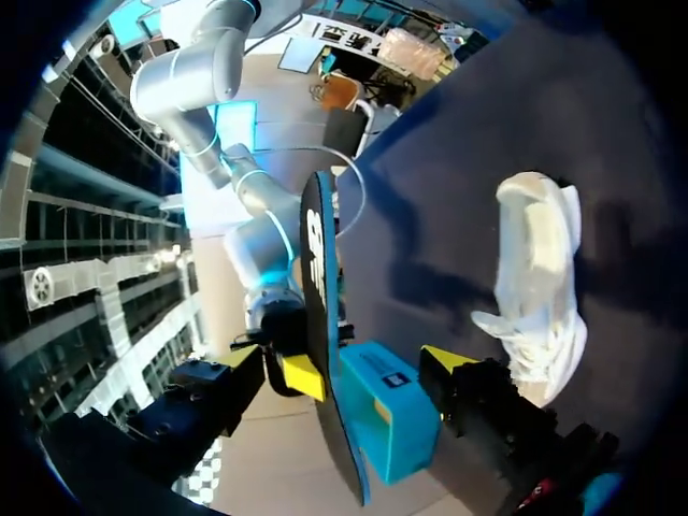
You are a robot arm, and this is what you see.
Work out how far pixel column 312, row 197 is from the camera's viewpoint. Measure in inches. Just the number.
4.9
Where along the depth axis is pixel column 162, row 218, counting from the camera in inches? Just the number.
194.5
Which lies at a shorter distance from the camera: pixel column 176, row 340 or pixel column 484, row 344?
pixel column 484, row 344
